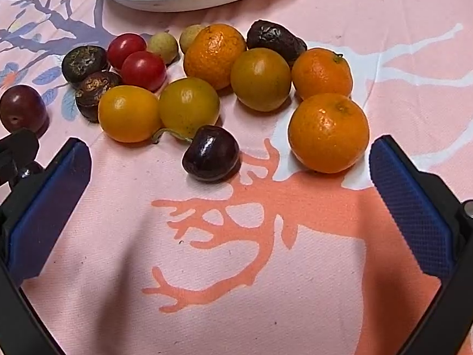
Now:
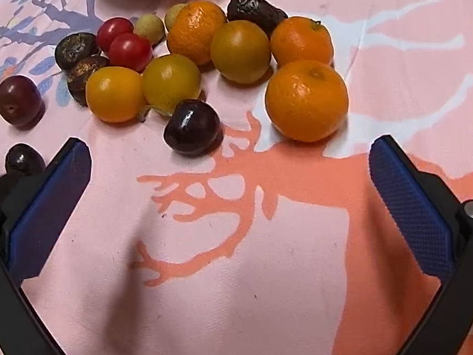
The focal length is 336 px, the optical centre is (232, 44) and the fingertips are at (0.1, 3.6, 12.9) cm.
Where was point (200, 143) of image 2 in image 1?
[219, 170]
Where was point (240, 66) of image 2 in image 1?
[262, 94]
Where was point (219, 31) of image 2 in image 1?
[240, 58]
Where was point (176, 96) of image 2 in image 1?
[195, 121]
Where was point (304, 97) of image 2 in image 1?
[330, 131]
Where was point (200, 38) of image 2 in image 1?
[221, 64]
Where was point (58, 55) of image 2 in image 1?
[65, 67]
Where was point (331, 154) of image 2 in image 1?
[349, 185]
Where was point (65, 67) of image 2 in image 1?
[72, 80]
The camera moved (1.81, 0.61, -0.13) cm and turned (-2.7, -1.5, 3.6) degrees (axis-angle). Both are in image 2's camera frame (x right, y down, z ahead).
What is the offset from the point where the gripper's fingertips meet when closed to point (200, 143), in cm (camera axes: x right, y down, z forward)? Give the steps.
Same point in image 1: (219, 170)
Lens distortion: small
With the camera's turn undone = (219, 170) rotated by (2.7, 1.5, -3.6) degrees = (235, 152)
Parallax in x = 235 - 200 = 35 px
Pixels from centre = 235 - 232 = 3 px
Depth = (focal length × move right - pixels from centre × move ahead) / parallax = (336 × 1.81 - 3 × (-0.13)) / 35 = (608.16 - (-0.39)) / 35 = 608.55 / 35 = 17.4 cm
Right of the camera ≈ -1.7 cm
Down from the camera ≈ 5.3 cm
Offset = (right, down, depth) - fingertips = (-1.7, 5.3, 17.4) - (0.1, 3.6, 12.9) = (-1.8, 1.7, 4.5) cm
Is that point where the fingertips would close? no
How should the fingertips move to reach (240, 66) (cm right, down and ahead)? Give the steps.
Same point in image 1: (262, 94)
Lens distortion: small
With the camera's turn undone = (262, 94) rotated by (2.7, 1.5, -3.6) degrees = (273, 76)
Parallax in x = 273 - 240 = 33 px
Pixels from centre = 273 - 232 = 41 px
Depth = (focal length × move right - pixels from centre × move ahead) / parallax = (336 × 1.81 - 41 × (-0.13)) / 33 = (608.16 - (-5.33)) / 33 = 613.49 / 33 = 18.6 cm
Right of the camera = (x - centre x) × depth / focal length = (240 - 232) × 18.6 / 336 = 0.4 cm
Down from the camera = (y - centre y) × depth / focal length = (66 - 44) × 18.6 / 336 = 1.2 cm
Offset = (right, down, depth) - fingertips = (0.4, 1.2, 18.6) - (0.1, 3.6, 12.9) = (0.3, -2.4, 5.7) cm
Is that point where the fingertips would close? no
